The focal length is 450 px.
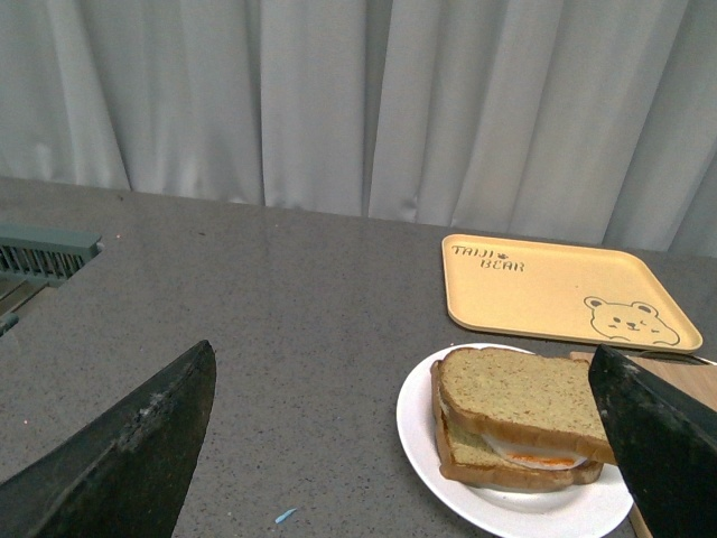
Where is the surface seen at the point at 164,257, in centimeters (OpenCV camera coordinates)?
(-27.8, -2.6, 64.0)

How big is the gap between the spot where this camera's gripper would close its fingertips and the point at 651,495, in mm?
53

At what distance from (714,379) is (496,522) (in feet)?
1.084

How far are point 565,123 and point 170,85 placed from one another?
608mm

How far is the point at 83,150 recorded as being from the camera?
0.778 meters

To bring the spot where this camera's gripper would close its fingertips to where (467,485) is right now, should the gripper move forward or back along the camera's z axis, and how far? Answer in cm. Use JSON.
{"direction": "forward", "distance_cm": 25.6}

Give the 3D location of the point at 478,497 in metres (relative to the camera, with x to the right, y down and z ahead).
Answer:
(0.094, 0.172, 0.345)

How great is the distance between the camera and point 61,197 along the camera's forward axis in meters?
0.780

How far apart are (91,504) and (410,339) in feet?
1.548

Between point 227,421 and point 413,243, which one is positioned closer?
point 227,421

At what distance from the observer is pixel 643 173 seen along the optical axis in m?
0.696

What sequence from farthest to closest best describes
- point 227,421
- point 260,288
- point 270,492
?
1. point 260,288
2. point 227,421
3. point 270,492

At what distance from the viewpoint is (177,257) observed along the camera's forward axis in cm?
64.1

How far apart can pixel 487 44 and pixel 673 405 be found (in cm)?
64.2

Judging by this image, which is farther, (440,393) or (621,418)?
(440,393)

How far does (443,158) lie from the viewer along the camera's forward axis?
69.9 centimetres

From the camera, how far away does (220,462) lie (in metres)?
0.373

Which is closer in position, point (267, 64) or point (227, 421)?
point (227, 421)

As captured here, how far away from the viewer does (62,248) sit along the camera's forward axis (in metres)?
0.654

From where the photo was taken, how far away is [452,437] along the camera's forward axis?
1.201 ft

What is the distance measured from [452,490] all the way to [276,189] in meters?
0.570

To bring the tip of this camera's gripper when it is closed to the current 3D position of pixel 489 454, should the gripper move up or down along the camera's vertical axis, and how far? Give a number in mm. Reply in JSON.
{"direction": "down", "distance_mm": 125}

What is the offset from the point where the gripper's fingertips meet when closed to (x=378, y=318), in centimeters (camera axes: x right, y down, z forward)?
(1.4, 3.5, 44.7)

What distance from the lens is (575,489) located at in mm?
357

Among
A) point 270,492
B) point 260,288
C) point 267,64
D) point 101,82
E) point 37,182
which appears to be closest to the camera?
point 270,492

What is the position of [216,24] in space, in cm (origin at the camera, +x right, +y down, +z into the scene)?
(-20.1, -35.9, 63.3)

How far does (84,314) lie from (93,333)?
0.139 feet
